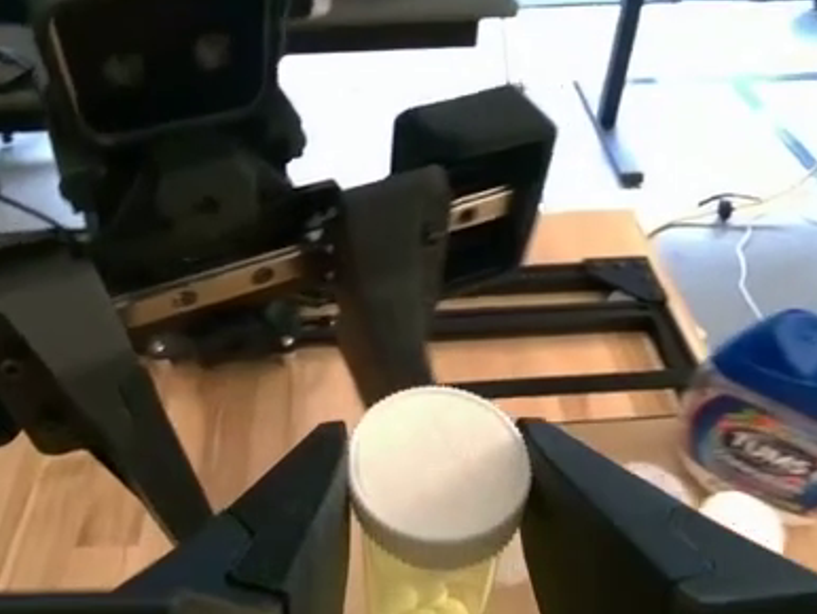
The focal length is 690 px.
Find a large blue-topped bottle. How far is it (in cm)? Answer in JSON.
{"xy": [794, 401], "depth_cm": 25.8}
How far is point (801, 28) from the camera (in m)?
3.208
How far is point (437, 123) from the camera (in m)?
0.170
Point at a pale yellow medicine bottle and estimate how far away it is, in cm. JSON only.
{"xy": [437, 466], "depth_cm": 9.6}
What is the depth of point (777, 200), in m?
2.238
